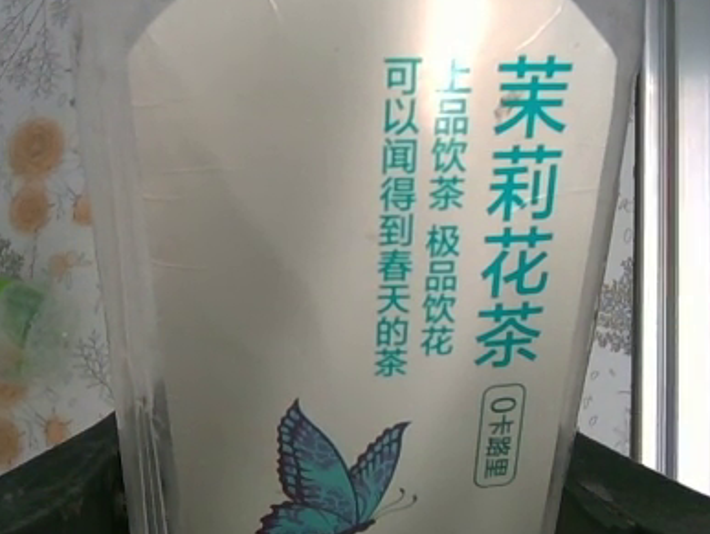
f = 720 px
Input: closer to camera: the butterfly label at x=360, y=316 or the surface at x=674, y=259?
Output: butterfly label at x=360, y=316
Input: Say the depth of the surface at x=191, y=360. Answer in millimetres. Roughly is fine. Digits only.
Output: 74
Input: Camera-to-surface at x=391, y=479 range? Answer in millimetres. Roughly is fine. Digits only.
Output: 79
Input: If I'm looking through this camera, how far away is the surface at x=332, y=166? Answer in millimetres. Roughly is fine. Digits only.
Output: 66
Input: How far is the surface at x=276, y=127 from where the picture was taken? Answer in millimetres. Roughly is fine. Digits only.
Output: 65
Input: how far away is the surface at x=674, y=259 from the butterfly label at x=360, y=316
Answer in millimetres. Roughly is fine. Digits only.
Output: 378
Input: Please tell me the depth of the surface at x=470, y=219 as seen from the camera. Answer in millimetres. Roughly is fine. Digits only.
Output: 68
Input: Report the depth value at the surface at x=177, y=422. Answer in millimetres. Roughly is fine. Digits only.
Output: 77
